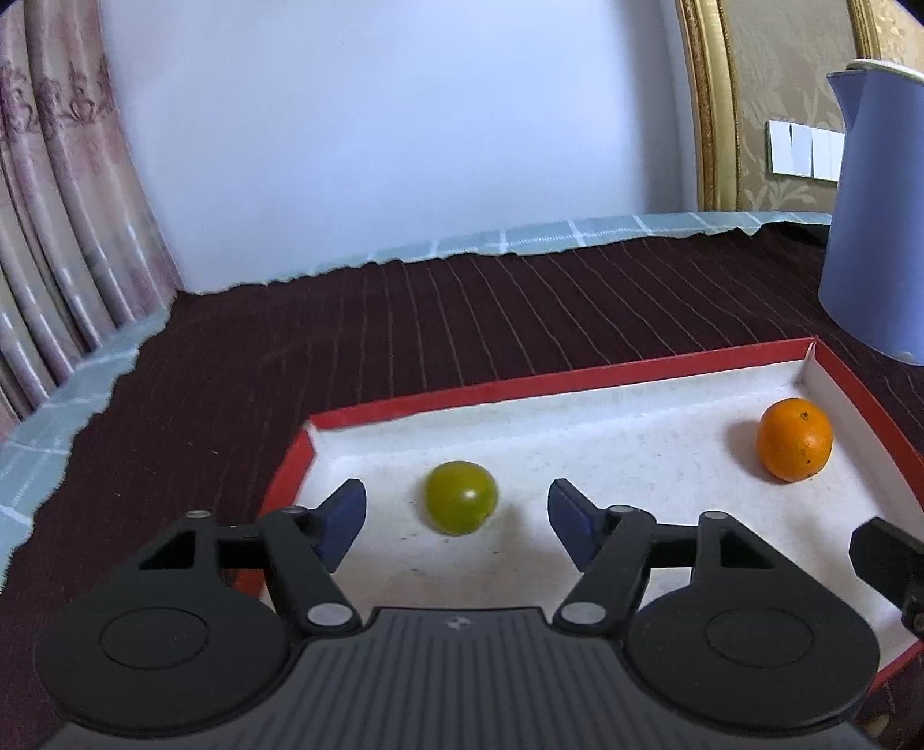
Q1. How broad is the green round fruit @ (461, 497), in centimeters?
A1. Approximately 3.4 cm.

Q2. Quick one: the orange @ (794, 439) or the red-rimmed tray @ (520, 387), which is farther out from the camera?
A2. Farther: the red-rimmed tray

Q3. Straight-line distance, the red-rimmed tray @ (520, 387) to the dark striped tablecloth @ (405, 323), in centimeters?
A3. Close to 17.9 cm.

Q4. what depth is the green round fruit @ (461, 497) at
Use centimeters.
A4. 18.4 cm from the camera.

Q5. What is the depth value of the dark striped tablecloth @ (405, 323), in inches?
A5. 14.8 in from the camera.

